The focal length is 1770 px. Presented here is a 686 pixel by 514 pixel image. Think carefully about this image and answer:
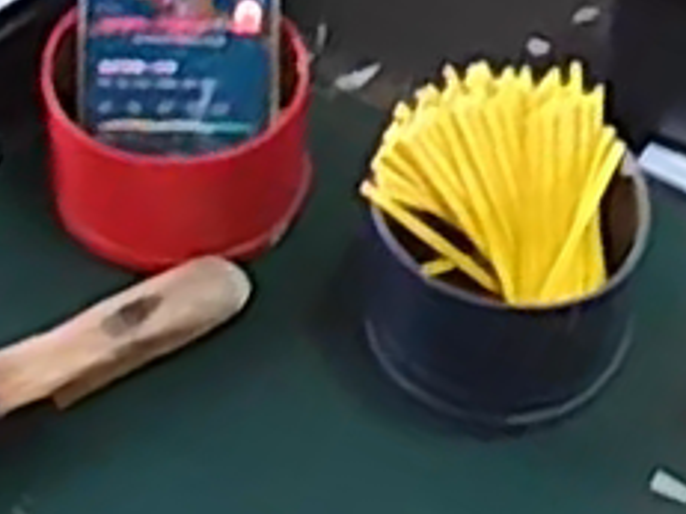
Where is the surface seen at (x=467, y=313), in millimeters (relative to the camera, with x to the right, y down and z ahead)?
(47, 21, 660)

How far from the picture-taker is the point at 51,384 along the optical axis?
25.67 inches

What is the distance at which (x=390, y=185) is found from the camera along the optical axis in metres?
0.64

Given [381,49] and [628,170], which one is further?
[381,49]

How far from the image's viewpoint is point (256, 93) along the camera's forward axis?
706 mm

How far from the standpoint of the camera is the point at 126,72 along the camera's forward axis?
70.1 cm

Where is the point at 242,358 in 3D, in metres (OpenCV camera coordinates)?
(-0.039, 0.039, 0.675)

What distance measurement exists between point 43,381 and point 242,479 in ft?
0.27

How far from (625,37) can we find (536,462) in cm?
18.9

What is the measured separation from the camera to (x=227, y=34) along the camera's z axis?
0.70 m

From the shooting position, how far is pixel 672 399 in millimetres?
667

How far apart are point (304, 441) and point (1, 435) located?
112 millimetres

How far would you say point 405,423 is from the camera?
2.181 feet

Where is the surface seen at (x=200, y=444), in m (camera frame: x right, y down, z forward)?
(-0.053, 0.070, 0.656)

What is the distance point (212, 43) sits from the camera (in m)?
0.70

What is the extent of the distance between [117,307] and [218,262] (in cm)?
4.5

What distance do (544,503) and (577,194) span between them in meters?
0.11

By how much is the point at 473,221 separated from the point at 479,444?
0.276 ft

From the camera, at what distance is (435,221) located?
2.132 ft
